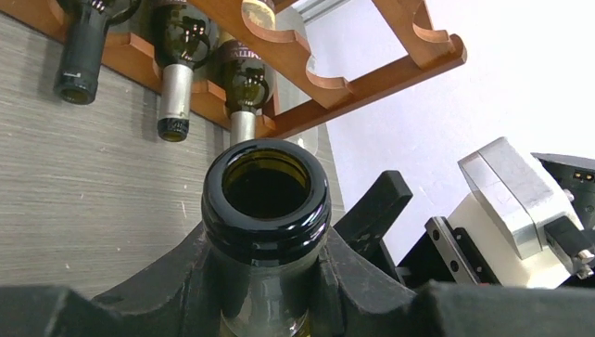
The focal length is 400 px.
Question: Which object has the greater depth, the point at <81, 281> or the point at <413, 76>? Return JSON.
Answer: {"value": "point at <413, 76>"}

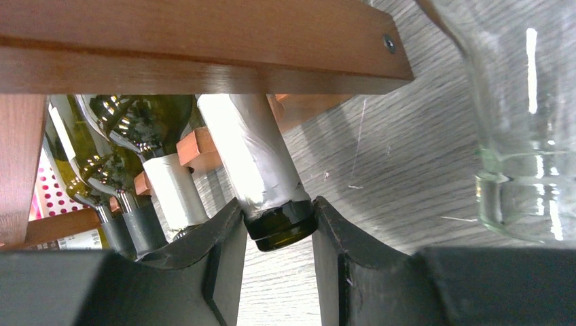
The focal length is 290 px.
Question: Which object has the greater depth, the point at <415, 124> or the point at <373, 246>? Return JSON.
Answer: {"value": "point at <415, 124>"}

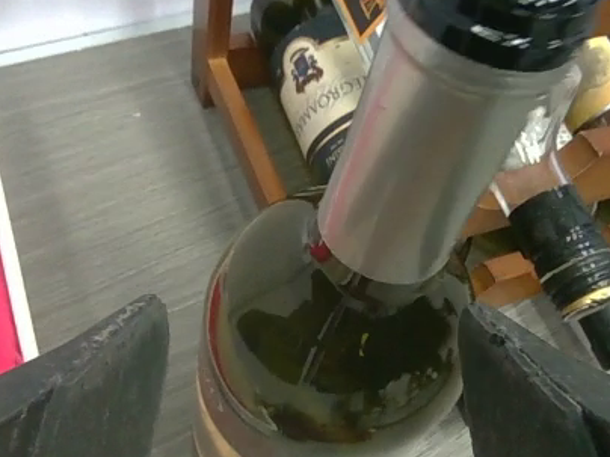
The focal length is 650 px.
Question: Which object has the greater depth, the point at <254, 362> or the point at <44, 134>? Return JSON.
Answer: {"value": "point at <44, 134>"}

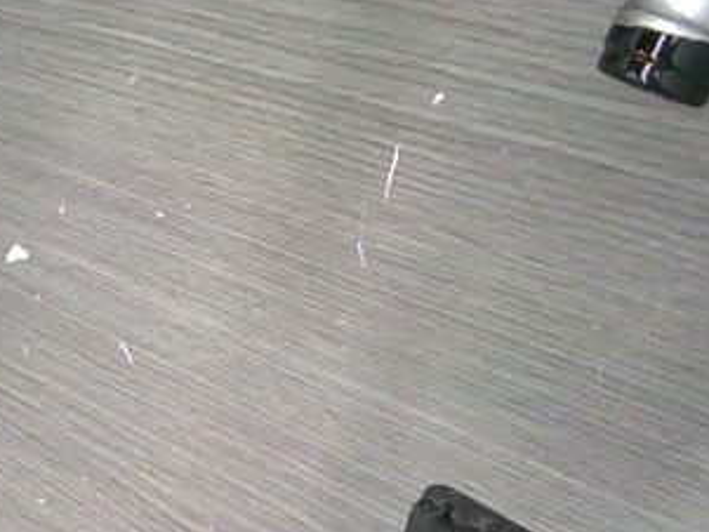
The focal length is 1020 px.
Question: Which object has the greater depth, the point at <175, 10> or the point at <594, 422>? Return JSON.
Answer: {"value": "point at <175, 10>"}

